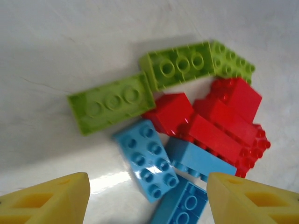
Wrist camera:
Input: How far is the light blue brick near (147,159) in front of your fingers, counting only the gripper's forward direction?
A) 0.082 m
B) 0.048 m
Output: B) 0.048 m
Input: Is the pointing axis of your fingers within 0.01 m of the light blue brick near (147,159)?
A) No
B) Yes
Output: A) No
